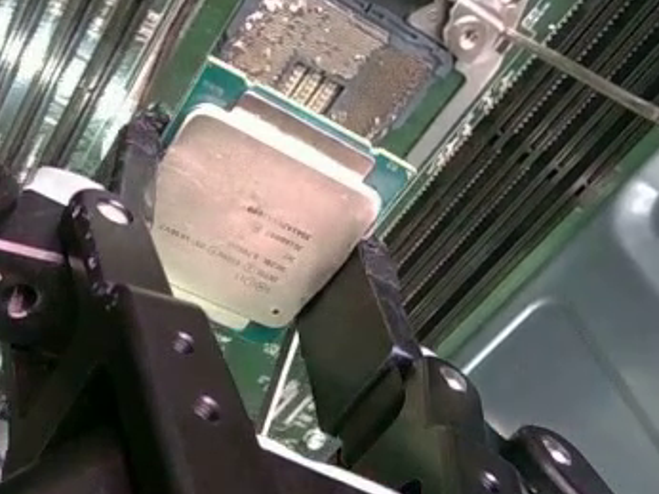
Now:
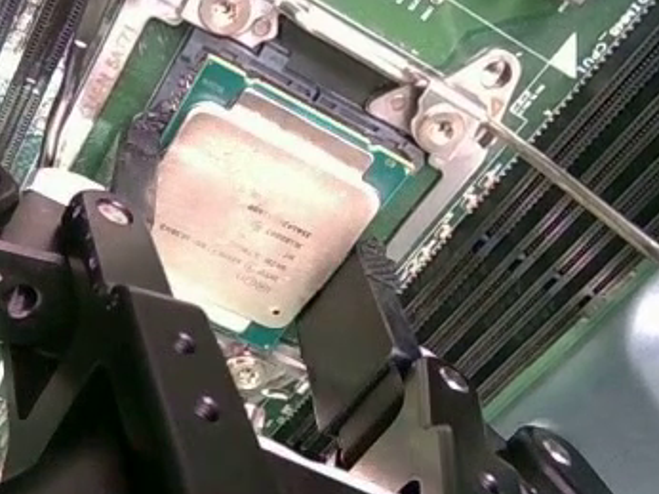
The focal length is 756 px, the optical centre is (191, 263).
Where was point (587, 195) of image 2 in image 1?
[584, 74]
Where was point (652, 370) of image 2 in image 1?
[640, 251]
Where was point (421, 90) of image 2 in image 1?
[452, 3]
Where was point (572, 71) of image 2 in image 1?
out of view
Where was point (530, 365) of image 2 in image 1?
[534, 251]
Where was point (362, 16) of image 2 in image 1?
out of view
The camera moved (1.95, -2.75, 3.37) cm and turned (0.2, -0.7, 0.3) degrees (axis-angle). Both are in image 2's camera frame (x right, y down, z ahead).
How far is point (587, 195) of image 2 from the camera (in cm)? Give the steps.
Match in image 1: (584, 74)
Lens distortion: small
Corrected for the turn = (584, 74) rotated by (-0.2, 0.7, -0.3) degrees = (594, 74)
Parallax in y = 74 − 195 = -121 px
Pixels from centre = 74 − 263 = -189 px
Depth = (focal length × move down − pixels from centre × move ahead) ÷ parallax = (756 × (-2.75) − (-189) × 3.37) ÷ (-121) = (-2079 − (-636.93)) ÷ (-121) = -1442.07 ÷ (-121) = 11.9 cm
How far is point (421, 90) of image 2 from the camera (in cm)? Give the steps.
Match in image 1: (452, 3)
Lens distortion: small
Corrected for the turn = (452, 3) rotated by (-0.2, 0.7, -0.3) degrees = (461, 3)
Parallax in y = 3 − 90 = -87 px
Pixels from centre = 3 − 263 = -260 px
Depth = (focal length × move down − pixels from centre × move ahead) ÷ parallax = (756 × (-2.75) − (-260) × 3.37) ÷ (-87) = (-2079 − (-876.2)) ÷ (-87) = -1202.8 ÷ (-87) = 13.8 cm
